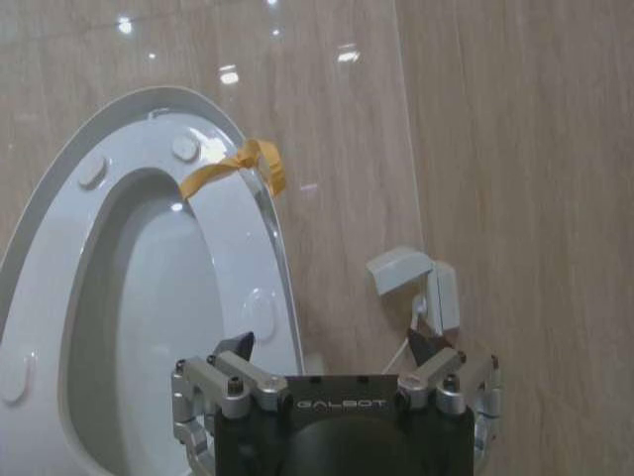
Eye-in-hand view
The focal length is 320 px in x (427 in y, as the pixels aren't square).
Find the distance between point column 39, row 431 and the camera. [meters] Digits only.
0.366
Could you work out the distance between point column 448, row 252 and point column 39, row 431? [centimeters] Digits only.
63.6
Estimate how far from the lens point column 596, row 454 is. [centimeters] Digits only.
32.3
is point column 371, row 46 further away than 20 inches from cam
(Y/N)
Y
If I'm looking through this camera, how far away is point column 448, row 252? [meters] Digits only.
0.612
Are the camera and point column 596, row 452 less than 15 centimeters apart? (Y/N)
N
